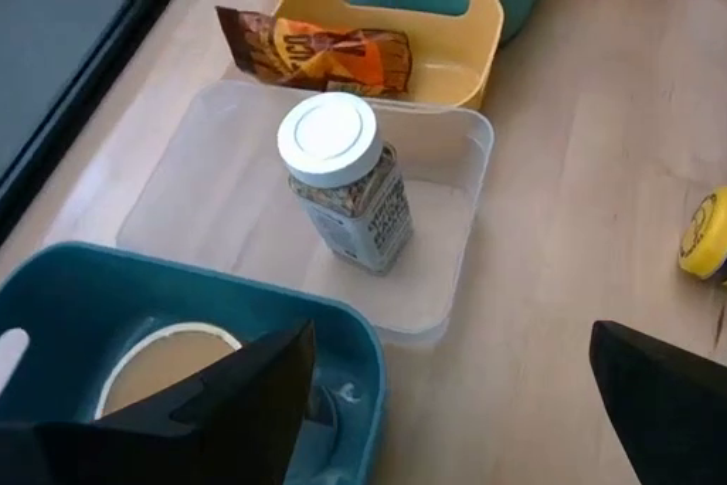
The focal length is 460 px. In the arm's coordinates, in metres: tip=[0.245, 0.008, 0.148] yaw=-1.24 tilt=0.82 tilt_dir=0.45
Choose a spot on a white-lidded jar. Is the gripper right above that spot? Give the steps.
White-lidded jar: at (343, 185)
Going straight down, the gripper lands at: (456, 424)
Error right in the picture ≈ -0.043 m
Error up in the picture ≈ 0.088 m
Picture right, in the arm's axes = (cos(yaw), sin(yaw)) = (cos(-1.24), sin(-1.24)) = (0.325, -0.946)
Picture up, in the arm's axes = (-sin(yaw), cos(yaw)) = (0.946, 0.325)
Move = error right × picture right + error up × picture up = -0.043 × (0.325, -0.946) + 0.088 × (0.946, 0.325) = (0.069, 0.069) m
Target = tip + move = (0.245, 0.008) + (0.069, 0.069) = (0.314, 0.077) m
Length of the move = √(0.069² + 0.069²) = 0.098 m
Lined up (within 0.02 m)? 0.098 ≥ 0.02, so no
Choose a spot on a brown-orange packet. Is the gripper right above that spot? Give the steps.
Brown-orange packet: at (325, 51)
Going straight down, the gripper lands at: (456, 424)
Error right in the picture ≈ -0.071 m
Error up in the picture ≈ 0.223 m
Picture right, in the arm's axes = (cos(yaw), sin(yaw)) = (cos(-1.24), sin(-1.24)) = (0.325, -0.946)
Picture up, in the arm's axes = (-sin(yaw), cos(yaw)) = (0.946, 0.325)
Move = error right × picture right + error up × picture up = -0.071 × (0.325, -0.946) + 0.223 × (0.946, 0.325) = (0.188, 0.140) m
Target = tip + move = (0.245, 0.008) + (0.188, 0.140) = (0.433, 0.148) m
Length of the move = √(0.188² + 0.140²) = 0.234 m
Lined up (within 0.02 m)? 0.234 ≥ 0.02, so no
